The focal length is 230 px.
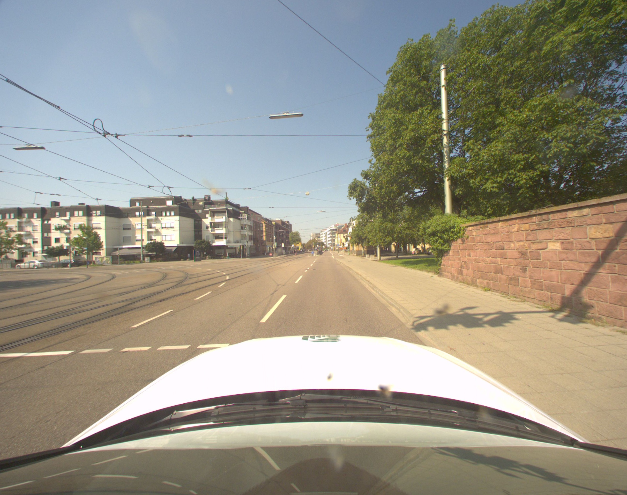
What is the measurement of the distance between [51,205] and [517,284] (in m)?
81.4

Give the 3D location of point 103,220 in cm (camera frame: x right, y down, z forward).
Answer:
(-4572, -535, 4994)

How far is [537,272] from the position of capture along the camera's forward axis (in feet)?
17.3

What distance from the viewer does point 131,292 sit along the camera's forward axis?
10103 mm

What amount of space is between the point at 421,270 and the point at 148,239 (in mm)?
59881

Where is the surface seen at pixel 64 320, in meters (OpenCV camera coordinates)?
(-6.41, 1.86, 5.94)

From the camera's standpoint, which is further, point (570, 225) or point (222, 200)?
point (222, 200)

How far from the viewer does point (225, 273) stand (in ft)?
57.2

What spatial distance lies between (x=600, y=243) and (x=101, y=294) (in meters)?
15.4

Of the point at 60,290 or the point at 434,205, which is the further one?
the point at 434,205

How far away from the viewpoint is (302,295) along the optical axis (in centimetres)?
769

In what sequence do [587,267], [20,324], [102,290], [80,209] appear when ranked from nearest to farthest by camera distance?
1. [587,267]
2. [20,324]
3. [102,290]
4. [80,209]

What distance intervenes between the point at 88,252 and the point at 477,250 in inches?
2278

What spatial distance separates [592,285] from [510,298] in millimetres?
1693

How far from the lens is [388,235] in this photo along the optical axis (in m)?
26.1

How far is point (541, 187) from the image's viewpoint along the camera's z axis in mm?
16020

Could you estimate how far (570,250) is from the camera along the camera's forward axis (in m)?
4.56

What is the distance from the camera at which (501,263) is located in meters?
6.33

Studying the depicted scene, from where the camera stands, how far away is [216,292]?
9393 mm

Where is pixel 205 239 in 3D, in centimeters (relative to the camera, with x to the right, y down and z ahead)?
(-2814, -168, 5853)

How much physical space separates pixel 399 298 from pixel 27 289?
1863cm

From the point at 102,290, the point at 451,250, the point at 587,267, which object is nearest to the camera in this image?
the point at 587,267

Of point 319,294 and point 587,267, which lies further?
point 319,294
